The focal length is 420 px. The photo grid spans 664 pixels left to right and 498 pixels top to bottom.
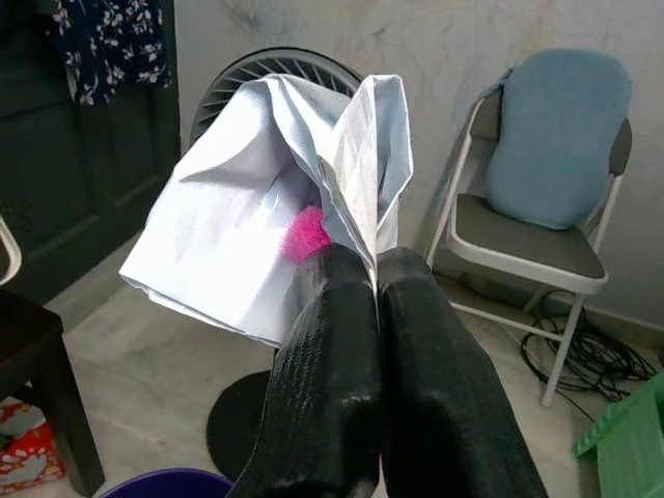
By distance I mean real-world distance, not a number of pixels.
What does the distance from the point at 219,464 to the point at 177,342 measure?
0.330 m

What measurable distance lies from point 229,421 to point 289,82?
36.35 inches

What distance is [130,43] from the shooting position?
3.485ft

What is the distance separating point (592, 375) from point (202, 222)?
135.5cm

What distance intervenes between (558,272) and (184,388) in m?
0.869

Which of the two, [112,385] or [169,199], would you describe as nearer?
[169,199]

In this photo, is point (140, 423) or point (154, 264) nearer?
point (154, 264)

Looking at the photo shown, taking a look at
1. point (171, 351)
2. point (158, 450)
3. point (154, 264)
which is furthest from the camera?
point (171, 351)

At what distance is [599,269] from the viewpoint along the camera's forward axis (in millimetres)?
934

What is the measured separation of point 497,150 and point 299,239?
1081 mm

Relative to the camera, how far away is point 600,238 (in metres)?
1.044

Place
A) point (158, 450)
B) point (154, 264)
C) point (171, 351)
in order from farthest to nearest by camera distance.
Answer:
point (171, 351), point (158, 450), point (154, 264)

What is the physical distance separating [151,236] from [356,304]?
54 millimetres

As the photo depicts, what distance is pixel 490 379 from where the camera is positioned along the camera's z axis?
6.3 centimetres

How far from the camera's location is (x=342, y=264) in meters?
0.086

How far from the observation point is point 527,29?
1042 millimetres

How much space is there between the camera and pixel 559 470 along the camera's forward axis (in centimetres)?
93.4

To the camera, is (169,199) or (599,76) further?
(599,76)

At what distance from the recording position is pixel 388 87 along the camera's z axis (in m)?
0.113

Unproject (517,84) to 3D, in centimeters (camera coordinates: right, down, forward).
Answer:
(46.1, -39.6, 103.3)

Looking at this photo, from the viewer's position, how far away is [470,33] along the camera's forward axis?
1.084m

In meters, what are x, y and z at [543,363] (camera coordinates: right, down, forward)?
(0.594, 0.328, 1.172)

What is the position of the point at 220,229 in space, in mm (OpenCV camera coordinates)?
(-27, -4, 105)
